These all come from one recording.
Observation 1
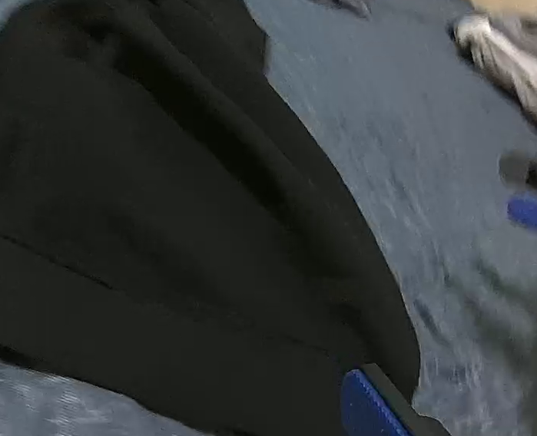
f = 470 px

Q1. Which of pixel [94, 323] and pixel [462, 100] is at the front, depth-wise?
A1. pixel [94, 323]

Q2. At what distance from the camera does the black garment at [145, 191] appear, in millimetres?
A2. 243

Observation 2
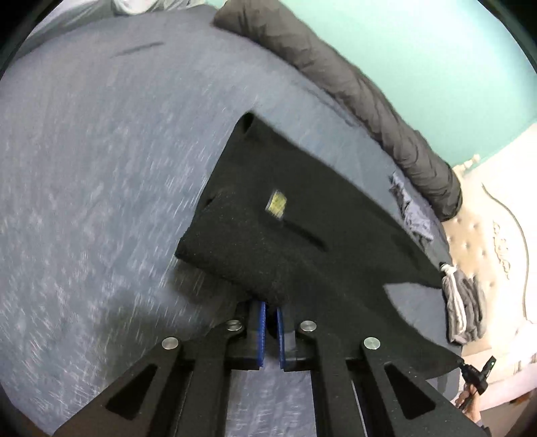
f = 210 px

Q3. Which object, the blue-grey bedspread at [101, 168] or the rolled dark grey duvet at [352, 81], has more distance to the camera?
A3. rolled dark grey duvet

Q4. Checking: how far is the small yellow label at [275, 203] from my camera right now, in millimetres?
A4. 261

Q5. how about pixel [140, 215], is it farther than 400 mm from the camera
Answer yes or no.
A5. no

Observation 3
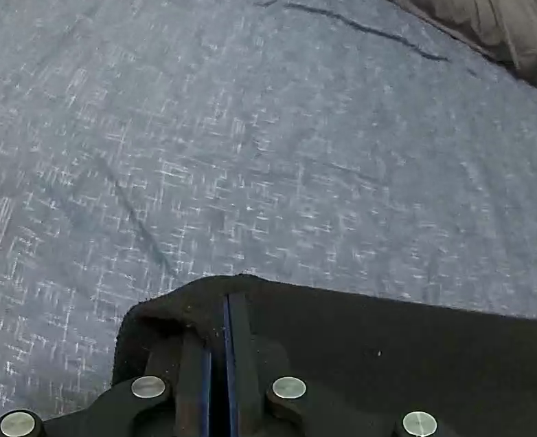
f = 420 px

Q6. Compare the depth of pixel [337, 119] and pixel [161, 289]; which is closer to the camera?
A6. pixel [161, 289]

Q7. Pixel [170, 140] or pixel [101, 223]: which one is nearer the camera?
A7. pixel [101, 223]

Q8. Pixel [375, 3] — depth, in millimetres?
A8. 597

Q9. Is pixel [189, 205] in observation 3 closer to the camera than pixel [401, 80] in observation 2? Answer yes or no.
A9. yes

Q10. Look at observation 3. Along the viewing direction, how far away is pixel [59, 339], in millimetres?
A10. 204

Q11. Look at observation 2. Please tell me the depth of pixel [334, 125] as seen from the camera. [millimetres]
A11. 591

